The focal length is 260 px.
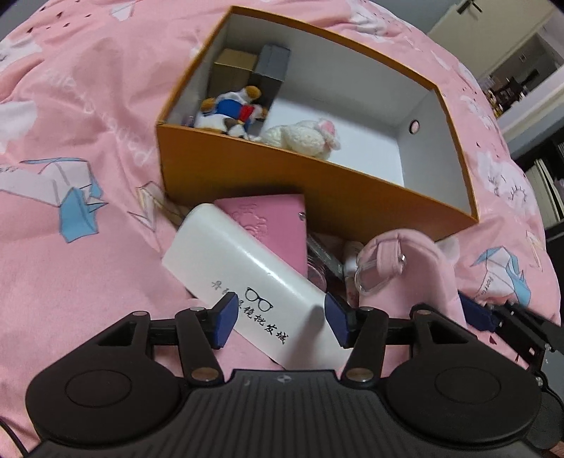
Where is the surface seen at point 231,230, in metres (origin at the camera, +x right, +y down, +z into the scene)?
(-0.038, -0.003, 0.188)

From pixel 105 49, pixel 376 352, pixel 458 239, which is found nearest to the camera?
pixel 376 352

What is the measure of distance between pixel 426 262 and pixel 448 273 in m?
0.020

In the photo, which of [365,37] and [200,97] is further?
[365,37]

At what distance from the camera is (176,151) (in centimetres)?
17.0

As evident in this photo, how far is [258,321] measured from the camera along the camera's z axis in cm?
17.7

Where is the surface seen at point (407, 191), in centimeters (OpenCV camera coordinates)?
(9.9, -3.5, 19.2)

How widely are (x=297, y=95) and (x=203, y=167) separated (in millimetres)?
232

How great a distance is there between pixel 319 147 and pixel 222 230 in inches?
4.49

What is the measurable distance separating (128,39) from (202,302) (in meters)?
0.300

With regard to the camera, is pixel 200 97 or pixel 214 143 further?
pixel 200 97

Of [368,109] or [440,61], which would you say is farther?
[440,61]

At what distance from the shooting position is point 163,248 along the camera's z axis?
194mm

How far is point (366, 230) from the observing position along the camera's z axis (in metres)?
0.268

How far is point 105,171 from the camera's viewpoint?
19.3cm

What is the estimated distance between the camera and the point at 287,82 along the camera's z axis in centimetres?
33.0

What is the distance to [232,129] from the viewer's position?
223 millimetres

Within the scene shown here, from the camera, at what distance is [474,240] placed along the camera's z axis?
302 mm

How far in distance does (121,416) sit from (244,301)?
0.140 meters

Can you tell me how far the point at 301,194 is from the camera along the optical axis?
0.668ft

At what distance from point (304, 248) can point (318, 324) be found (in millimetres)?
63

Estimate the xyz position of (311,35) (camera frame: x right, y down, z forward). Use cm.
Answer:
(3.4, -24.5, 25.2)

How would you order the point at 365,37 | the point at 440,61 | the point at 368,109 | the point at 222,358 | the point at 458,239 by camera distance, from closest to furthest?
the point at 222,358, the point at 458,239, the point at 368,109, the point at 365,37, the point at 440,61
